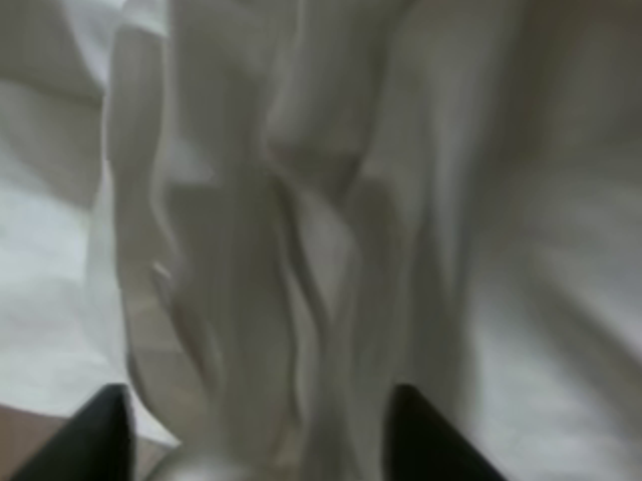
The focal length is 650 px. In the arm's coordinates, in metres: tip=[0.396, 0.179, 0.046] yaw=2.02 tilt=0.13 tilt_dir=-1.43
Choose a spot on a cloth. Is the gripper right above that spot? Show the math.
Cloth: at (263, 127)
Where the gripper would land: (285, 301)
Offset right in the picture: about -0.006 m
Offset up in the picture: about 0.034 m
Picture right, in the arm's axes = (cos(yaw), sin(yaw)) = (cos(2.02), sin(2.02)) = (-0.434, 0.901)
Picture up, in the arm's axes = (-sin(yaw), cos(yaw)) = (-0.901, -0.434)
Move = offset right * picture right + offset up * picture up = -0.006 * (-0.434, 0.901) + 0.034 * (-0.901, -0.434) = (-0.028, -0.020) m
New position = tip + move = (0.396, 0.179) + (-0.028, -0.020) = (0.368, 0.159) m
Length of the move = sqrt((-0.028)^2 + (-0.020)^2) = 0.034 m
Lined up (within 0.02 m)? 0.034 >= 0.02, so no
